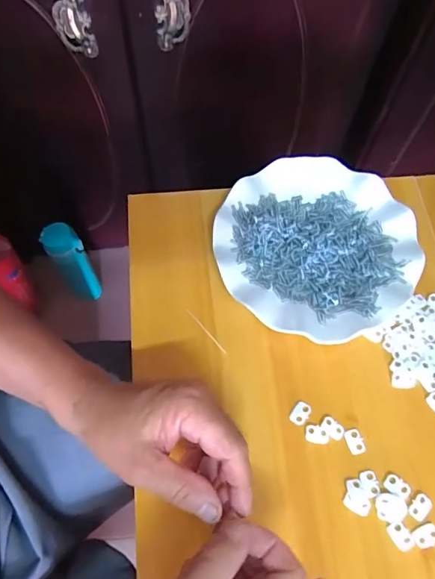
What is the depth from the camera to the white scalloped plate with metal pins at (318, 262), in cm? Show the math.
Edges: (213, 252), (424, 252)
True size parallel to the image plane ~ 19.9 cm
Apparent size = 424 - 213 = 211 px
Focal length ~ 430 px
Depth = focal length * true size / apparent size = 430 * 19.9 / 211 = 40.6 cm
